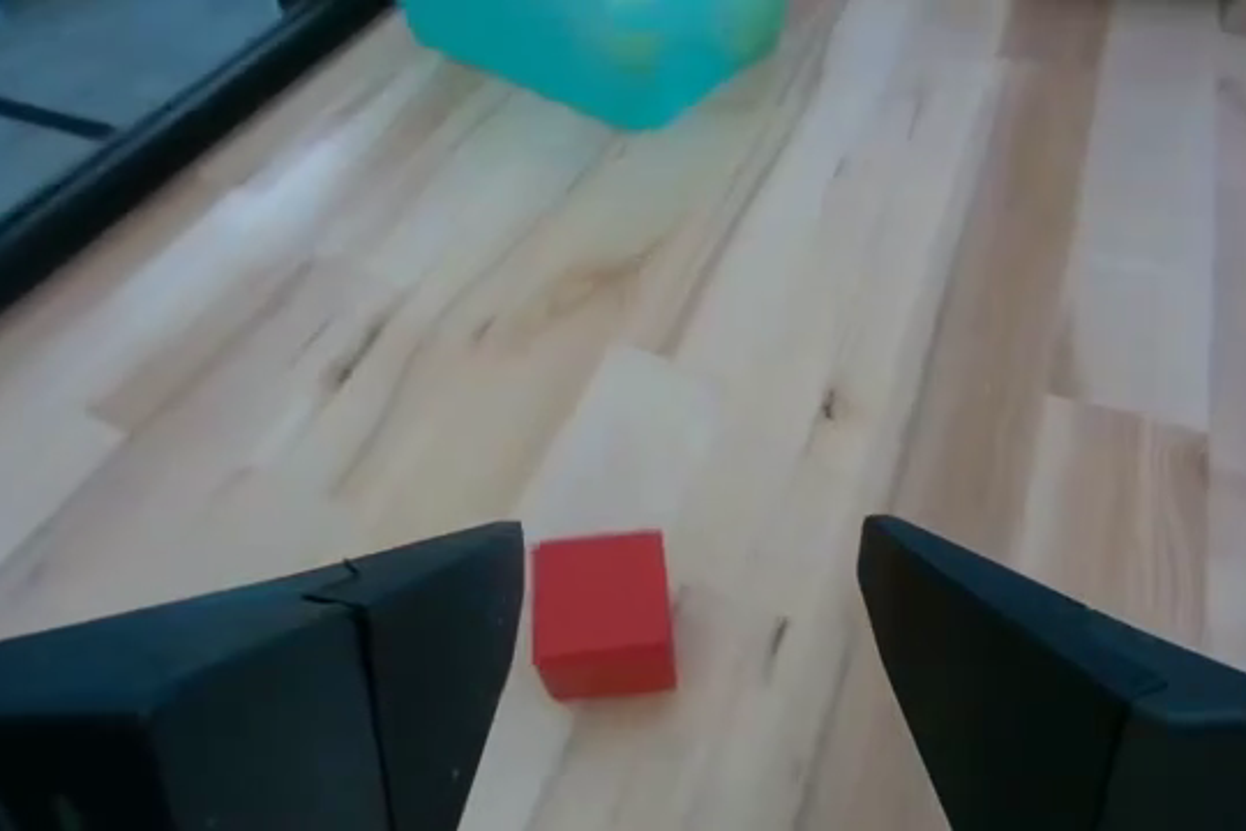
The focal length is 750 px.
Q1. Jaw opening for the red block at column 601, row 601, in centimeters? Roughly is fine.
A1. Close to 3 cm.

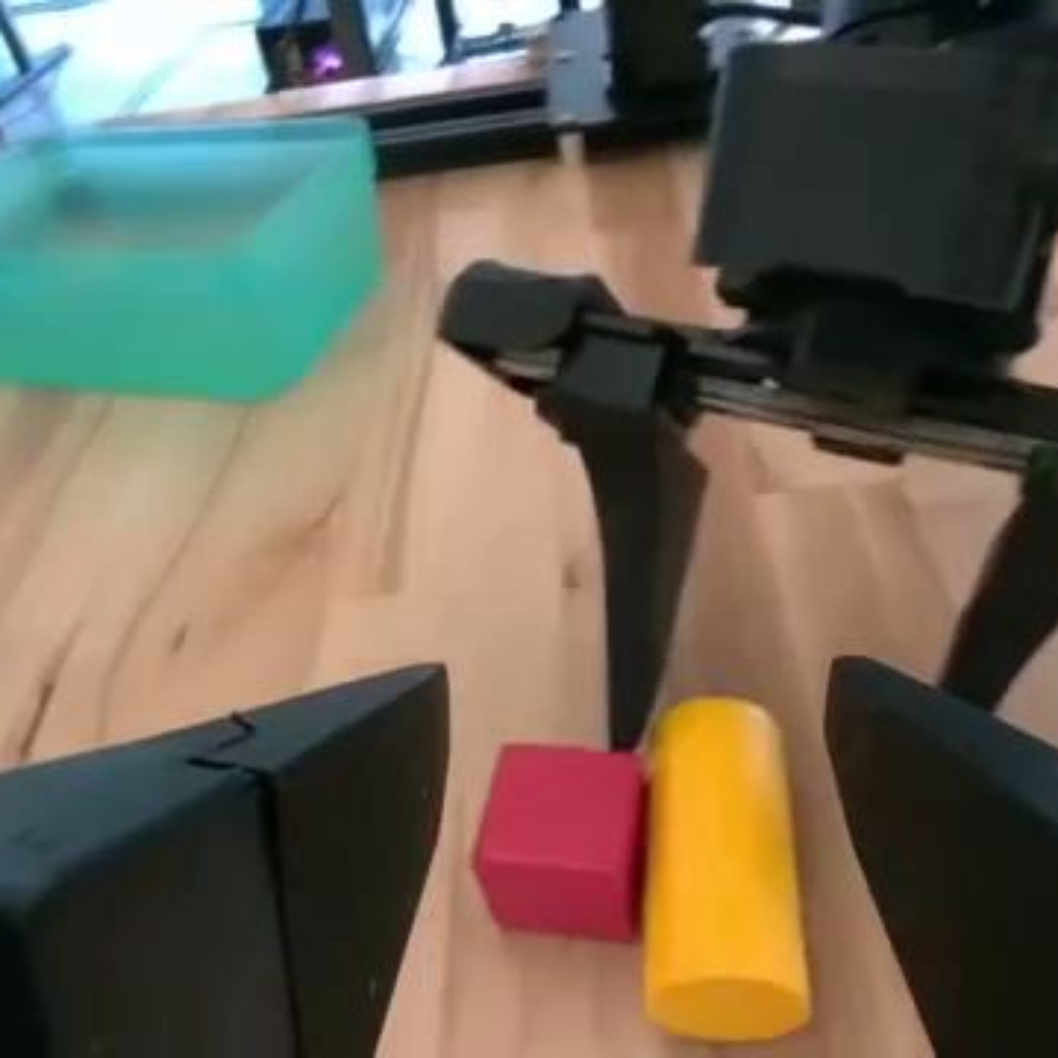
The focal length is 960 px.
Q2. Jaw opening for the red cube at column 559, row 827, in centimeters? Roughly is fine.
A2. Close to 3 cm.

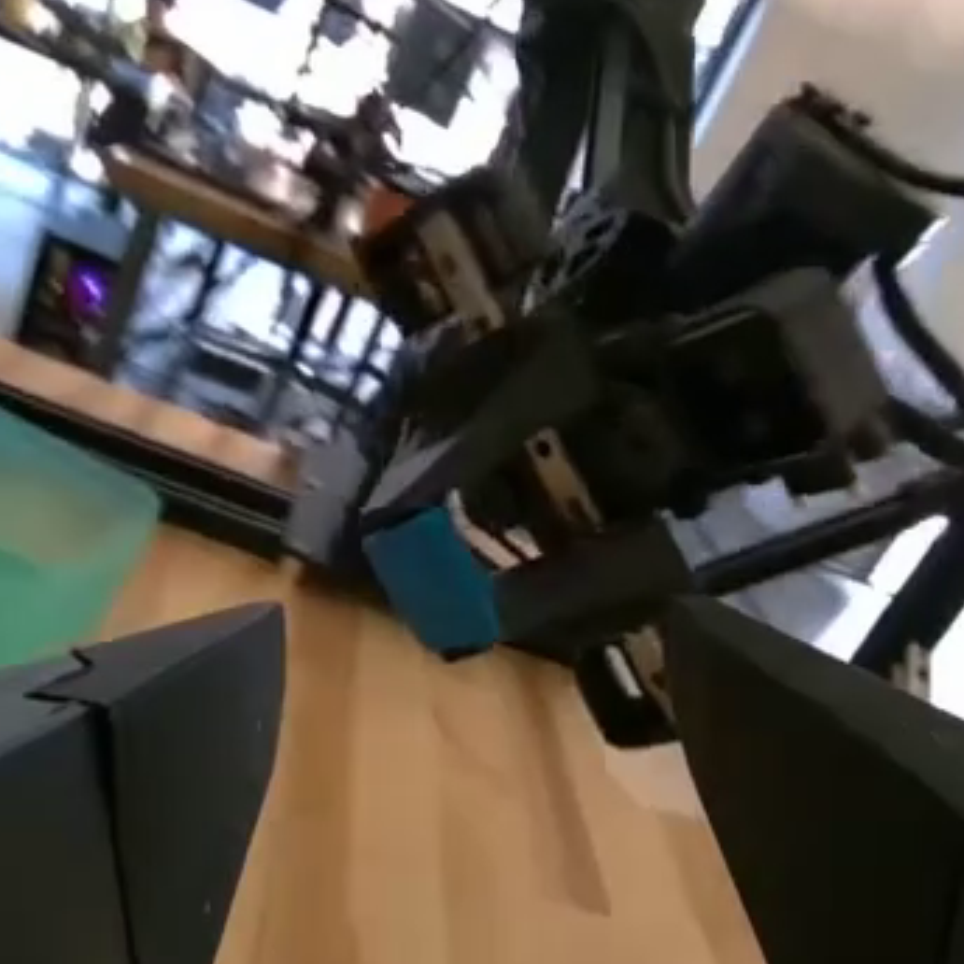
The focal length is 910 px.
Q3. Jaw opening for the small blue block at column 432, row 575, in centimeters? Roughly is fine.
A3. Close to 2 cm.

